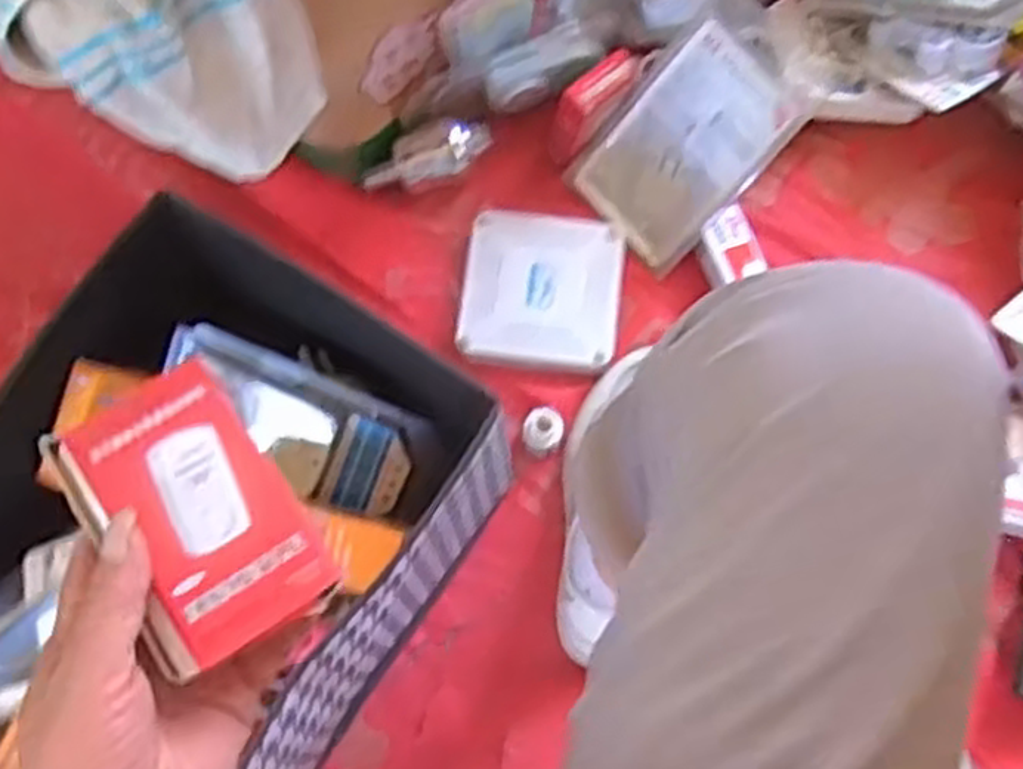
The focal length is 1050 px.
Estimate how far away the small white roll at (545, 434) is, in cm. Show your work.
Endpoints: (541, 405), (541, 457)
Physical size: about 4.0 cm
Size in pixels = 457 - 405 = 52 px
Depth = focal length * physical size / size in pixels = 1050 * 4.0 / 52 = 80.8 cm
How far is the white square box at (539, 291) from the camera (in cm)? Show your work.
Endpoints: (462, 279), (620, 298)
Physical size: about 12.9 cm
Size in pixels = sqrt((620 - 462)^2 + (298 - 279)^2) = 159 px
Depth = focal length * physical size / size in pixels = 1050 * 12.9 / 159 = 85.2 cm
